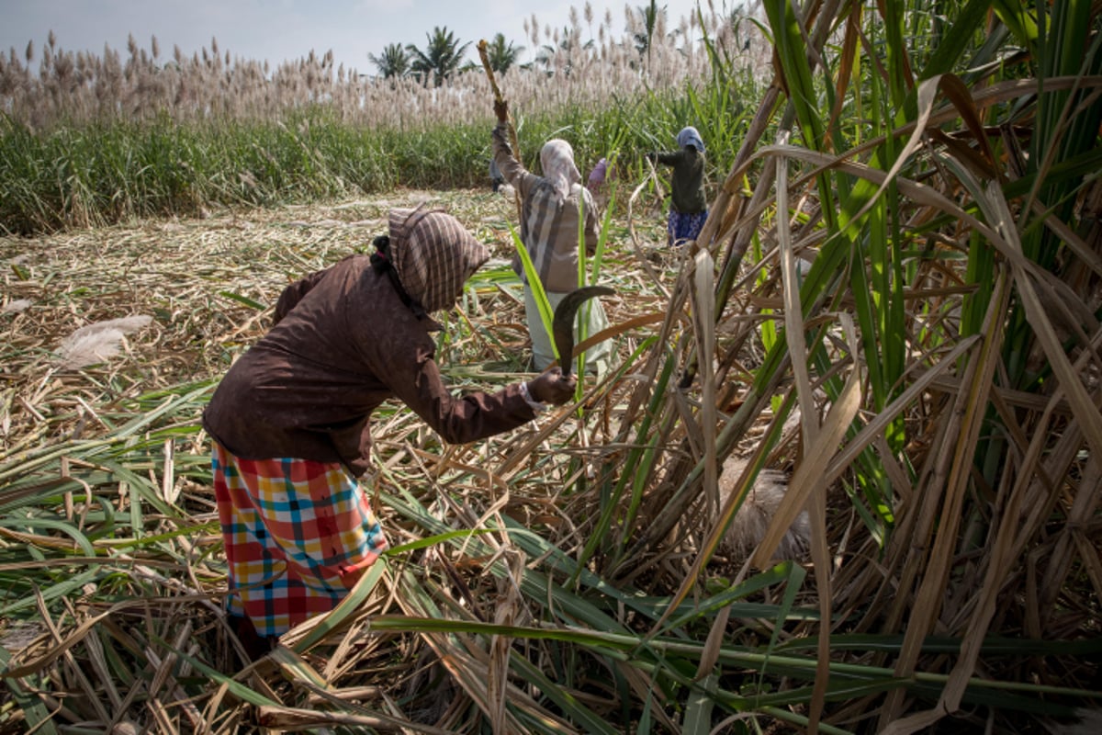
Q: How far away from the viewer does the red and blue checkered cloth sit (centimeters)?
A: Estimated at 206 centimeters.
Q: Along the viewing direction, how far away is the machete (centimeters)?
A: Roughly 190 centimeters from the viewpoint.
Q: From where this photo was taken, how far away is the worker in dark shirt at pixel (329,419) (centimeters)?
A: About 202 centimeters from the camera.
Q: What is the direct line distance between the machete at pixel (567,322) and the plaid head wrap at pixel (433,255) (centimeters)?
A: Somewhere around 39 centimeters.
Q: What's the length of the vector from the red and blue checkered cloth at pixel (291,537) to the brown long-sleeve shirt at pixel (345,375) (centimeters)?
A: About 47 centimeters, straight-line.
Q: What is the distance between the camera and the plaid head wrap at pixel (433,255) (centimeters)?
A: Roughly 195 centimeters from the viewpoint.
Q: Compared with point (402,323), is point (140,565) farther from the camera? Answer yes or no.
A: yes
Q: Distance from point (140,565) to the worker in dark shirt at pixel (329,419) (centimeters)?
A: About 79 centimeters apart.
